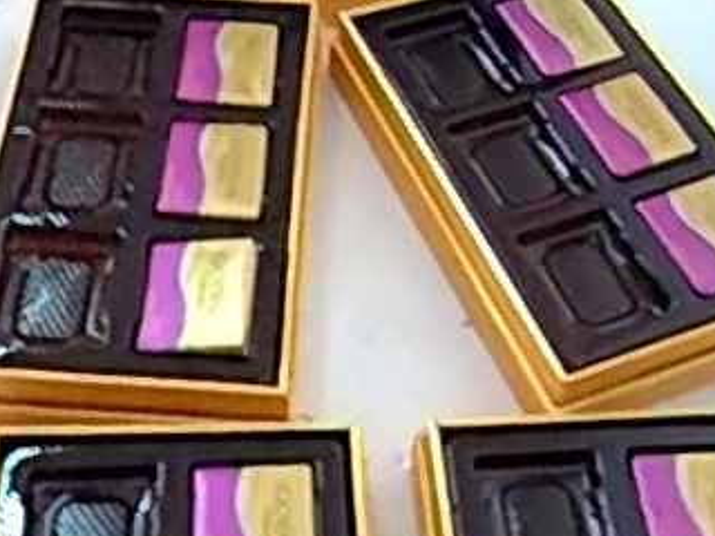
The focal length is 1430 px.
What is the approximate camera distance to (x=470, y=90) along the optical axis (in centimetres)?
49.9

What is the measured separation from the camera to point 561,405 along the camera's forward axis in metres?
0.429

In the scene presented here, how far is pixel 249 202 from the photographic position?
0.449 metres

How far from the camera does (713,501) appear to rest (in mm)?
398

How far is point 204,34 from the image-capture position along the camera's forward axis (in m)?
0.494

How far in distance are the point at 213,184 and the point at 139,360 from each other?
0.067 m

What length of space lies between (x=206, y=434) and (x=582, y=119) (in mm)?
173

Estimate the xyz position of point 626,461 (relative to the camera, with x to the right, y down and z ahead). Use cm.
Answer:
(7.5, 5.3, 40.5)

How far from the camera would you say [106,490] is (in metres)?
0.394

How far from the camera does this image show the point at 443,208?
46.4 centimetres

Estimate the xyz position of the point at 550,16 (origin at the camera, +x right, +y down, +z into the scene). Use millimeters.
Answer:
(70, -91, 509)

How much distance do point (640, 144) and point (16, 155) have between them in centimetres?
20.5

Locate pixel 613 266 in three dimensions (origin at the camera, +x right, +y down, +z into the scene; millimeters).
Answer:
(81, -1, 452)

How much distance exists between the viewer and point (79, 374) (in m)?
0.412

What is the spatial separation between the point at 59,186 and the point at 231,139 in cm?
5.7

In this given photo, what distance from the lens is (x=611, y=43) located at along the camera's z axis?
50.2cm
